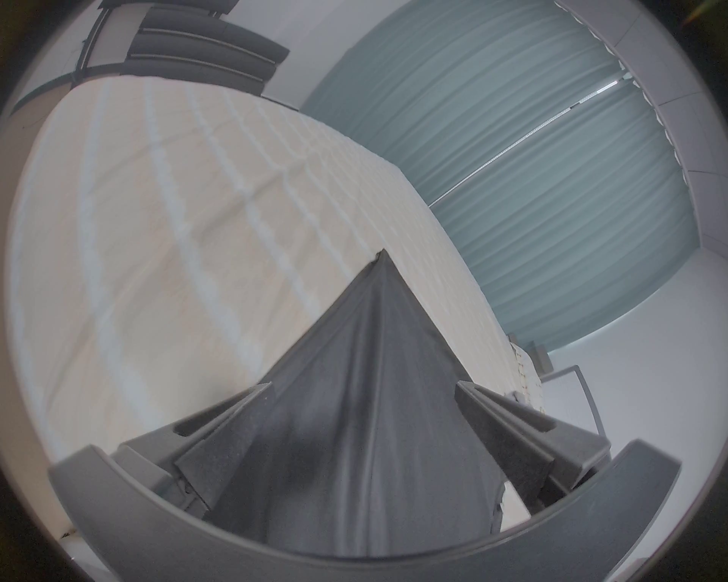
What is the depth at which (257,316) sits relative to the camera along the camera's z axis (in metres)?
0.139

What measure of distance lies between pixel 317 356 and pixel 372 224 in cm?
28.6

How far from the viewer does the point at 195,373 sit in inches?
3.60

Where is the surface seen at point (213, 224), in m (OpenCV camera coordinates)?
(-0.129, -0.058, 0.139)

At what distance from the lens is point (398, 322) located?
0.267m

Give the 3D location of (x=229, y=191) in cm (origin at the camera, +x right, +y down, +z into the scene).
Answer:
(-13.7, -10.2, 16.4)

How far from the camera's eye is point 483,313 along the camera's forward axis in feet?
2.720

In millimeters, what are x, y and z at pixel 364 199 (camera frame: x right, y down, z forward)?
(2, -203, 407)

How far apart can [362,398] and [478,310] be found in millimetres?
772

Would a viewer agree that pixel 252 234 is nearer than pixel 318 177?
Yes

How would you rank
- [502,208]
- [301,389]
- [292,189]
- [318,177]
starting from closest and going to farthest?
[301,389], [292,189], [318,177], [502,208]

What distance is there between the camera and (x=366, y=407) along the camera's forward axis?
6.46 inches

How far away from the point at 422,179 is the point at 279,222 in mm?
1536

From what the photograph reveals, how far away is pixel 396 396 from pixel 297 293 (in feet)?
0.494

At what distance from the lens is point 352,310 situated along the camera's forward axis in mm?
212

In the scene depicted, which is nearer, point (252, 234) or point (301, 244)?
point (252, 234)

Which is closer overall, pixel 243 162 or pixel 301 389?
pixel 301 389

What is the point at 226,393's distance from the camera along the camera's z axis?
0.100 meters

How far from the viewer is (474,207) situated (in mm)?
1288

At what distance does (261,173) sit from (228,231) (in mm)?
114

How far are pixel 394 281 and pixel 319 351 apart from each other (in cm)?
18.5

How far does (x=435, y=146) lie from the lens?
1251 millimetres

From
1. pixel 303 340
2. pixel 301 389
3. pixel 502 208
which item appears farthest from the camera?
pixel 502 208
